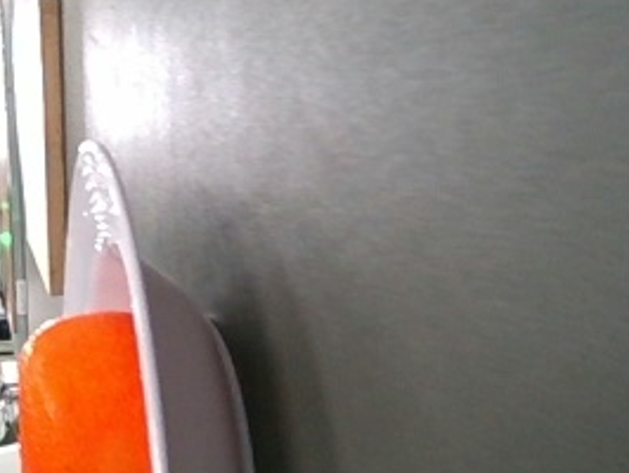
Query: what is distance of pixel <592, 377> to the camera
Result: 11 cm
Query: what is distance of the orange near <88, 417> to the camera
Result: 26 cm
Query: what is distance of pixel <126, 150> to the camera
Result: 42 cm
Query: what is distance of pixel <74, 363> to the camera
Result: 27 cm
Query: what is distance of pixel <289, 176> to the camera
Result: 21 cm
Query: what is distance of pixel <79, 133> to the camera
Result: 59 cm
